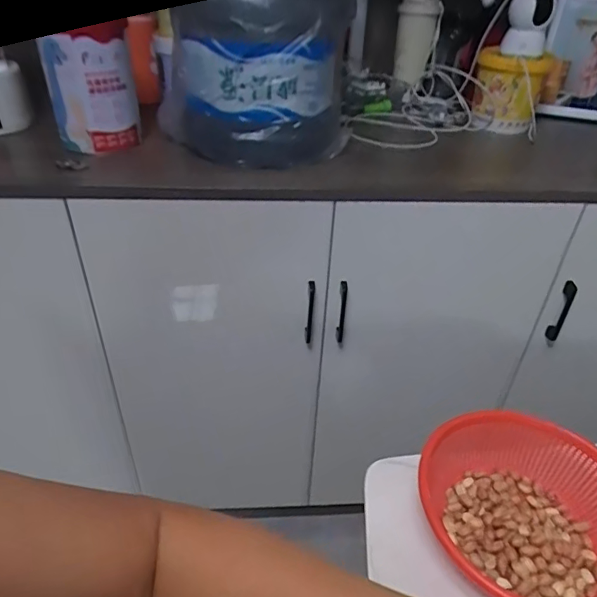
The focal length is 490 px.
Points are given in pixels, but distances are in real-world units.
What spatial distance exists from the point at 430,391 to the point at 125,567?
752 mm

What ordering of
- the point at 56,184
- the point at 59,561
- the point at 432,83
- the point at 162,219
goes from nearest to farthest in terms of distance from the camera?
the point at 59,561, the point at 56,184, the point at 162,219, the point at 432,83

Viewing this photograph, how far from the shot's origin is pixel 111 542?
0.896 ft

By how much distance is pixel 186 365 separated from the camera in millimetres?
996

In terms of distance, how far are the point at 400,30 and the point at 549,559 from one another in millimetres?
1027

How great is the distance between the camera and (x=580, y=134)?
953 mm

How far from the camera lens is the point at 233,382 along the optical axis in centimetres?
103.0

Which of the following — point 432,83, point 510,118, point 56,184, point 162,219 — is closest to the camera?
point 56,184

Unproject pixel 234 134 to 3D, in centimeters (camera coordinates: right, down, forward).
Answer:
(-9.0, -23.1, 69.4)

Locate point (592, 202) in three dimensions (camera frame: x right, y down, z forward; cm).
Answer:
(44.2, -14.4, 74.0)

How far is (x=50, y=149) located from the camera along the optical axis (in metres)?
0.713

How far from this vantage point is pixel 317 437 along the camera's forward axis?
103.6 cm

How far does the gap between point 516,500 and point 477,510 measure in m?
0.042

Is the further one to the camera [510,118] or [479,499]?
[510,118]

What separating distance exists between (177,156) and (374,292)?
372 millimetres

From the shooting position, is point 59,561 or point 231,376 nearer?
point 59,561

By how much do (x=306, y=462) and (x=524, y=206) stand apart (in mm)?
683

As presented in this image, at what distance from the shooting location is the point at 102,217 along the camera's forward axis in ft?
2.290

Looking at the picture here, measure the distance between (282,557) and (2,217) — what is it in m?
0.634

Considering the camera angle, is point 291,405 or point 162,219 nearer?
point 162,219

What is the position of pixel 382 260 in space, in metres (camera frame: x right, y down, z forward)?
(0.132, -0.059, 0.772)

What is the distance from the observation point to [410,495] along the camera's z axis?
0.457m

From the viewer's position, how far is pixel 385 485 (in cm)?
47.0
